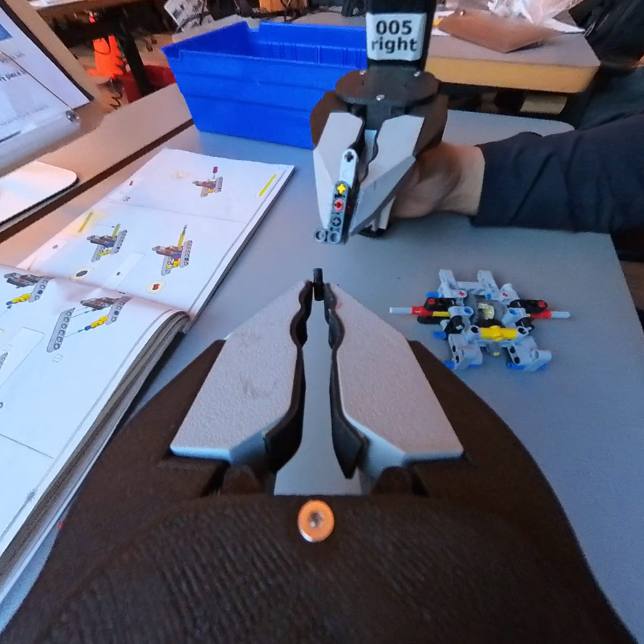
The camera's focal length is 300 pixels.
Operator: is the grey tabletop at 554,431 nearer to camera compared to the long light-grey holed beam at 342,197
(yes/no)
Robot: No
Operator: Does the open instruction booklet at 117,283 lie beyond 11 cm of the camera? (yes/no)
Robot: Yes
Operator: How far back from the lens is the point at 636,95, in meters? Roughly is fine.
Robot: 0.73 m
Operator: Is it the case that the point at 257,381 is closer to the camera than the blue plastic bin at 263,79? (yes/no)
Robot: Yes
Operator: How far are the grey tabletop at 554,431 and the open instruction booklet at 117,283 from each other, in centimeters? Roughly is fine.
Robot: 35 cm
